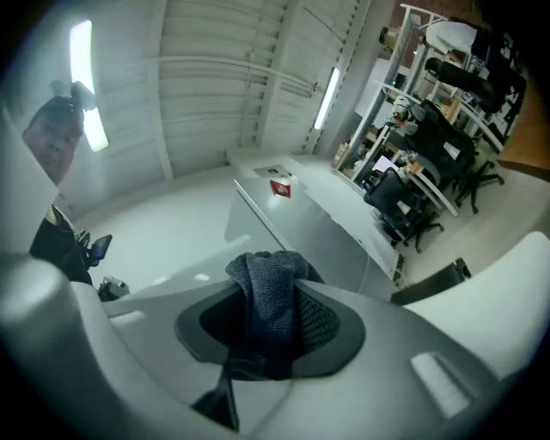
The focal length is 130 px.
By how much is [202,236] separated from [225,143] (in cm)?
139.1

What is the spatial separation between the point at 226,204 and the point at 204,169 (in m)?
0.903

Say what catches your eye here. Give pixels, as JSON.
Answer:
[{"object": "cloth", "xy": [271, 301]}]

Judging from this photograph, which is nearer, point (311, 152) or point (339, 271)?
point (339, 271)

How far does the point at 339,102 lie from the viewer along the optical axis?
2048 millimetres

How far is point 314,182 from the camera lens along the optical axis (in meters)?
1.628

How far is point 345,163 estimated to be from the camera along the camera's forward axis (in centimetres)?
225.6

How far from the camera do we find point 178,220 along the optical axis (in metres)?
1.069

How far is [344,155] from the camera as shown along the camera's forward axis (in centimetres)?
209.9

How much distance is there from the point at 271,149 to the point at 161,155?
1575 mm

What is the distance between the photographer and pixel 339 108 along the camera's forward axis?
2.131 meters

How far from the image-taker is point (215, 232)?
1093 millimetres

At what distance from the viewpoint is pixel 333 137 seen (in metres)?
2.518

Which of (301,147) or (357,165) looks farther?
(301,147)

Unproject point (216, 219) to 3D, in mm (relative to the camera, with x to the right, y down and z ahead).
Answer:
(-550, 20, 1182)

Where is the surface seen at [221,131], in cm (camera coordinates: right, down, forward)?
(-71.9, -116.6, 149.8)

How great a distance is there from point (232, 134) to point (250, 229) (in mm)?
1655

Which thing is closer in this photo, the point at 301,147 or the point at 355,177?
the point at 355,177
